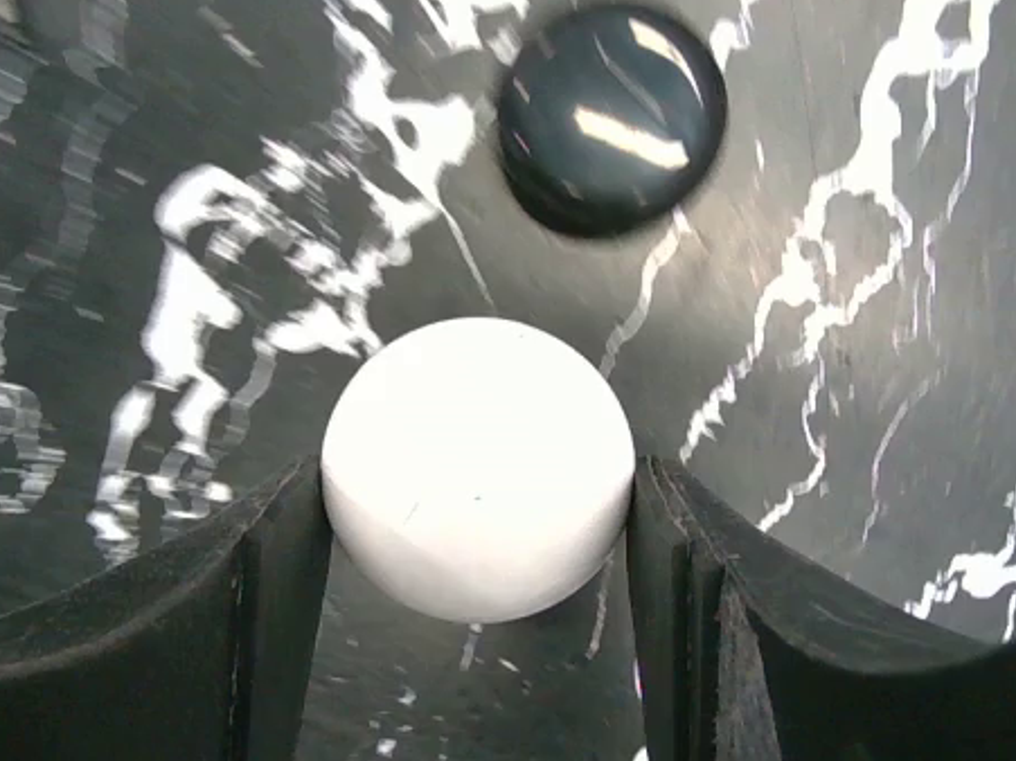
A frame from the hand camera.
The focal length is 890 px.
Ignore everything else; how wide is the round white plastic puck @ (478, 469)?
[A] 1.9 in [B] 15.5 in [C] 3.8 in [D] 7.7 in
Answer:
[A] 1.9 in
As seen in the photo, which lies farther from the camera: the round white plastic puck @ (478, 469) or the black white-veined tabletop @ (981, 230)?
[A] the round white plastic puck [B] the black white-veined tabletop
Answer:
[B] the black white-veined tabletop
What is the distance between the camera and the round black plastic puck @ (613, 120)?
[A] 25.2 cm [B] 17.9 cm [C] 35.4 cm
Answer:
[B] 17.9 cm
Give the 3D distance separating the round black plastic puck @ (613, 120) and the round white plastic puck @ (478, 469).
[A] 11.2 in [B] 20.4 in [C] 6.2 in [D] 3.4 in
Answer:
[D] 3.4 in
